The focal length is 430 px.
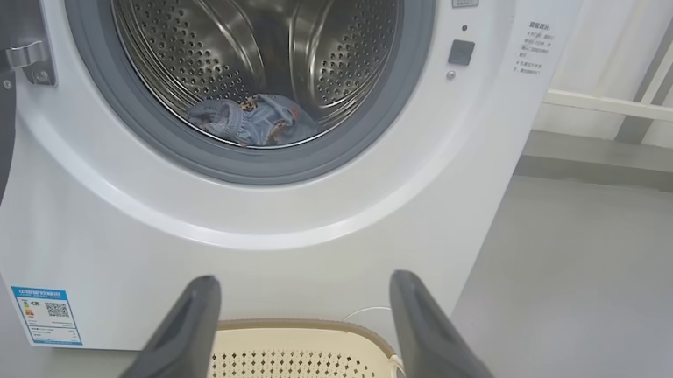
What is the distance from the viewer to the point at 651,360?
2.298 feet

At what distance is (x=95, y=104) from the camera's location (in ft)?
1.259

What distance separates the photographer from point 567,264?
91.3cm

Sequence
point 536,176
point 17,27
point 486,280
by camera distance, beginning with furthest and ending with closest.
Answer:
point 536,176 > point 486,280 > point 17,27

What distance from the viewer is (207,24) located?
26.83 inches

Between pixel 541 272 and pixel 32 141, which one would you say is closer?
pixel 32 141

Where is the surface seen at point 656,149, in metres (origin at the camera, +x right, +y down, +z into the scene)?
(1.084, -0.133, 1.465)

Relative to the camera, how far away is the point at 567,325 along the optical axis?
74.6cm

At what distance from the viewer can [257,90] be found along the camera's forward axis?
29.34 inches

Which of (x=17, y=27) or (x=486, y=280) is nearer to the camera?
(x=17, y=27)

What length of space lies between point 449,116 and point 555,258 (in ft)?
2.131

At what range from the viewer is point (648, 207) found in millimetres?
1225

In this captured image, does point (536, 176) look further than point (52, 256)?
Yes

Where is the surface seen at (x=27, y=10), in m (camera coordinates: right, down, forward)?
(-0.248, -0.145, 0.329)

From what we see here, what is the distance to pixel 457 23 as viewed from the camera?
1.272 ft

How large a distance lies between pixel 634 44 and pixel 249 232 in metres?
1.336

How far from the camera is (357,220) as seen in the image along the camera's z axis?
1.562 feet

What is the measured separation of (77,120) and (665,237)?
1.291 meters

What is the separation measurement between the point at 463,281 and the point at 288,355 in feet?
0.767

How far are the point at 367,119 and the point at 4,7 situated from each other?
0.313 metres

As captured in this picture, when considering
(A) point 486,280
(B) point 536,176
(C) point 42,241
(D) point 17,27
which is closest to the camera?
(D) point 17,27

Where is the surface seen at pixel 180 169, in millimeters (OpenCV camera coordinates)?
(-161, -19, 431)

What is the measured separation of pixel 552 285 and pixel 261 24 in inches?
28.70
